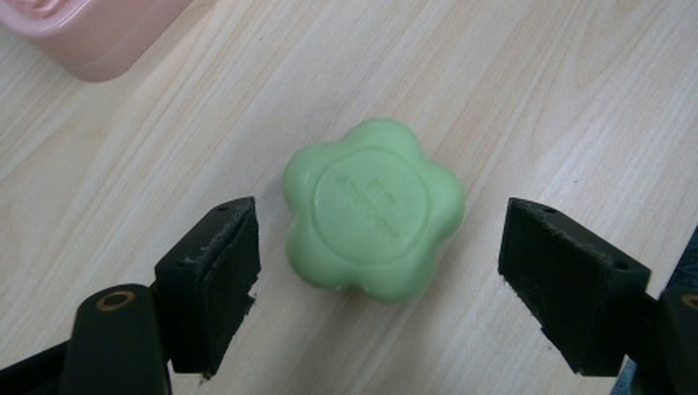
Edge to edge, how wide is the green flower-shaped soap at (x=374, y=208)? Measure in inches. approx. 2.4 in
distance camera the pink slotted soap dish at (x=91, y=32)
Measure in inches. approx. 5.7 in
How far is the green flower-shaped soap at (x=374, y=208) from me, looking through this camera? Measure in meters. approx. 0.116 m
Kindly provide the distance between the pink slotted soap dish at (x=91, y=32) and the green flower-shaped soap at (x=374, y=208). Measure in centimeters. approx. 13.7 cm
